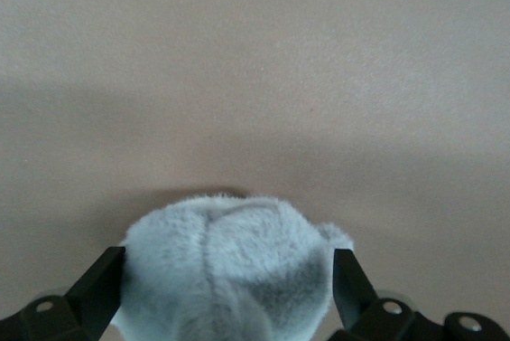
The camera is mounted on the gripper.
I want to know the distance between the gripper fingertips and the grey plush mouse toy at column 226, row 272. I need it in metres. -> 0.042 m.
